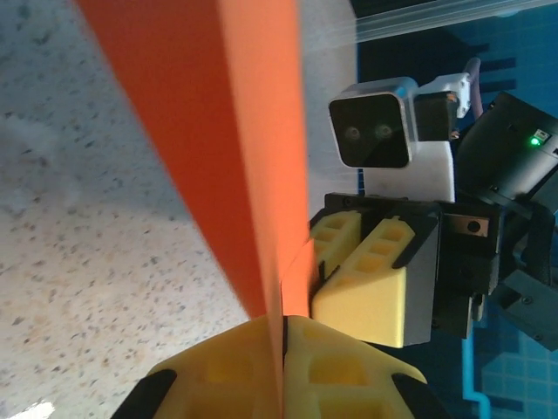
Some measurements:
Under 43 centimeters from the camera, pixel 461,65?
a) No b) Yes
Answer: a
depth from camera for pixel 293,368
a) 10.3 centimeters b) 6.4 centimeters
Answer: b
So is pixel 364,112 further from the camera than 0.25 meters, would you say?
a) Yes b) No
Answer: b
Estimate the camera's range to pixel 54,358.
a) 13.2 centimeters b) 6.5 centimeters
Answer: a
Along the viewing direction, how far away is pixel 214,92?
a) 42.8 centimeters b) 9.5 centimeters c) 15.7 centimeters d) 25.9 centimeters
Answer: b
